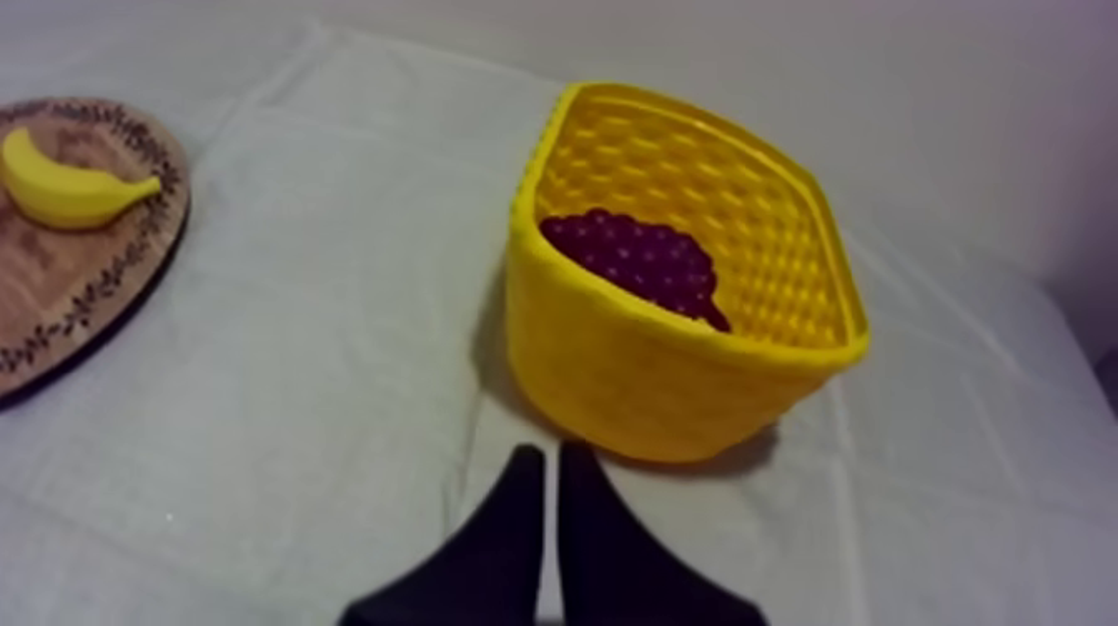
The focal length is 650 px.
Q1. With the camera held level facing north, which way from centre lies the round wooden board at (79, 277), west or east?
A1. west

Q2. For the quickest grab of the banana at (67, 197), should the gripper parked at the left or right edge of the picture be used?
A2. left

